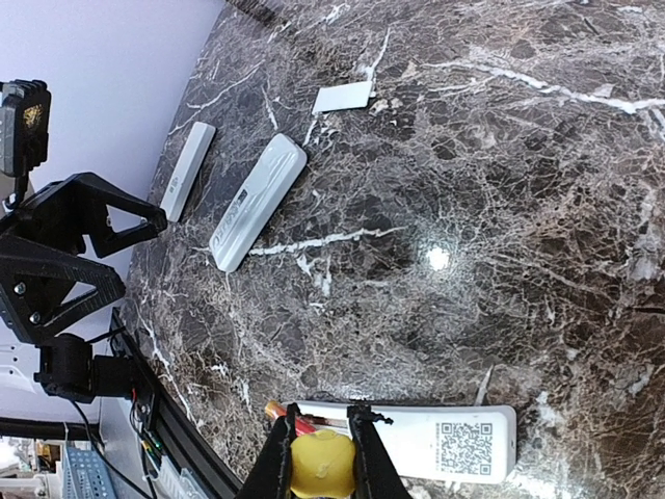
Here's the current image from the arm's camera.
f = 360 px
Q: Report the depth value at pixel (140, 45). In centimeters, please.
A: Approximately 55.0 cm
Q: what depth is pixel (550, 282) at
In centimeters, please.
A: Approximately 14.6 cm
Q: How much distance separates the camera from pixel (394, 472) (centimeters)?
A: Approximately 6.4 cm
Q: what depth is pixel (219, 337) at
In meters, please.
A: Approximately 0.325 m
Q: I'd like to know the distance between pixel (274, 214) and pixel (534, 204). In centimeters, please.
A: Approximately 20.7 cm
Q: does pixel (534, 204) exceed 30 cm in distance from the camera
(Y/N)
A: N
